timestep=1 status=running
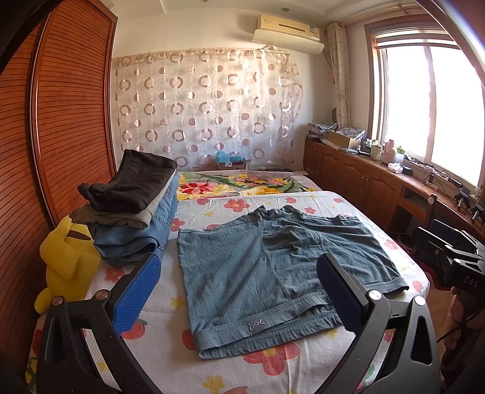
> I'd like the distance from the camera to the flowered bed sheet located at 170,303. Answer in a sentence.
Its depth is about 24.3 cm.
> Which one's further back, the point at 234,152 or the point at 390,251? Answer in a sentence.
The point at 234,152 is farther.
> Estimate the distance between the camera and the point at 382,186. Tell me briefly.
Somewhere near 116.6 cm.
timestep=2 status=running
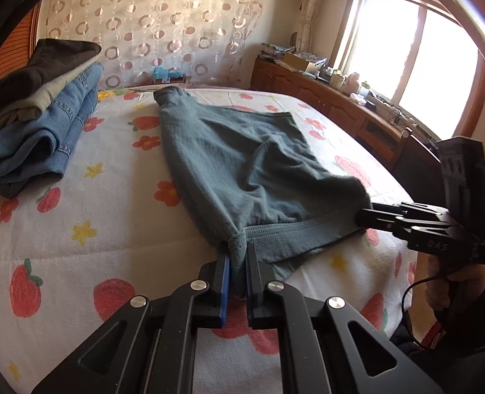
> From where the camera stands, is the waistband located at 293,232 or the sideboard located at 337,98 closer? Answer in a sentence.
It looks like the waistband is nearer.
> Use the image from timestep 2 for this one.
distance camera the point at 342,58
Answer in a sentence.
The camera is 143.9 cm from the point at 342,58.
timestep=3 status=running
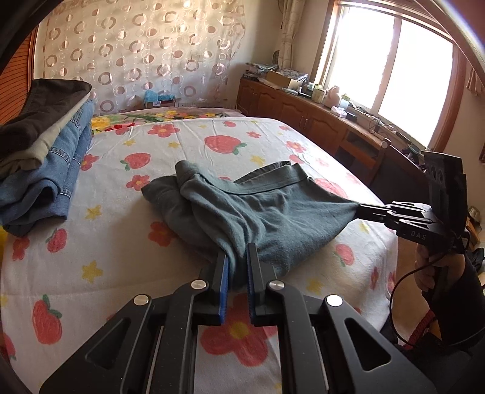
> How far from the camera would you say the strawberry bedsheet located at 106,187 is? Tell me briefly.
21.3 cm or so.
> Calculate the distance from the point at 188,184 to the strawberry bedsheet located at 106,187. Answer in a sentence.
They're about 14.8 cm apart.
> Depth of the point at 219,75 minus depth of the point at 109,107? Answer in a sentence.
That's about 34.0 cm.
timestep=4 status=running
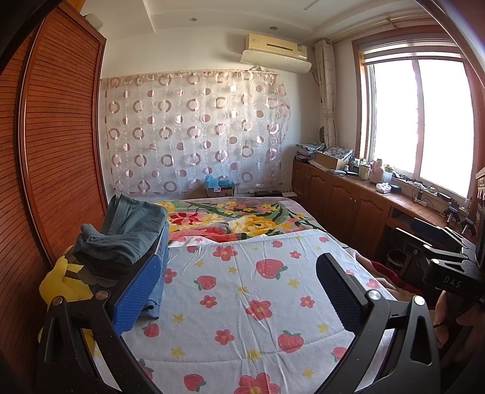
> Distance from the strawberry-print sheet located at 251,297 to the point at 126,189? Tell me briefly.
About 212.6 cm, straight-line.
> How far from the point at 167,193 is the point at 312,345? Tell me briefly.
Just about 211.0 cm.
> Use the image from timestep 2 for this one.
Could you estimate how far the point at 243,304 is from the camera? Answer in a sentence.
It's roughly 11.9 cm from the lens.
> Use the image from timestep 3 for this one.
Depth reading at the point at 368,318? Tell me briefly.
About 14.9 cm from the camera.
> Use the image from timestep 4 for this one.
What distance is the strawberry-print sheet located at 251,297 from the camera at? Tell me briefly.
Roughly 36.6 cm from the viewpoint.
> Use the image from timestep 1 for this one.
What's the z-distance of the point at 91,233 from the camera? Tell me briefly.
26.1 cm.
